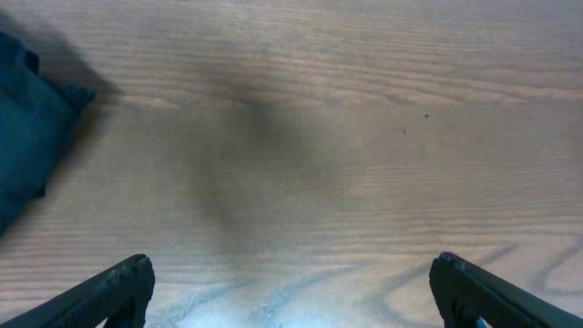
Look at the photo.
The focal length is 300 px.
The sideways and vertical offset from the gripper's axis to the cloth at pixel <41, 106> is 0.181 m left and 0.017 m up.
Looking down the gripper's axis, the fingertips are behind the cloth at pixel <41, 106> by 0.136 m.
